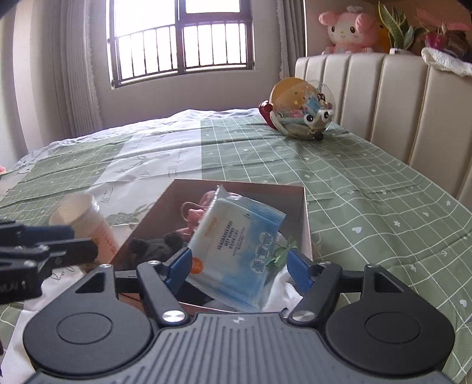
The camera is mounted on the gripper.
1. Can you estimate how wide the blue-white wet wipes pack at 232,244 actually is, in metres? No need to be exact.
0.08 metres
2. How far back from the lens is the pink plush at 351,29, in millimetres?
794 millimetres
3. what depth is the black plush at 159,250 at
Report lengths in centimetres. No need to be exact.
20 centimetres
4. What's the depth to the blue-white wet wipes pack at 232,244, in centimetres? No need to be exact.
21 centimetres
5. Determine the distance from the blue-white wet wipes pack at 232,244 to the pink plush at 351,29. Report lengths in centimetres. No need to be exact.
127 centimetres
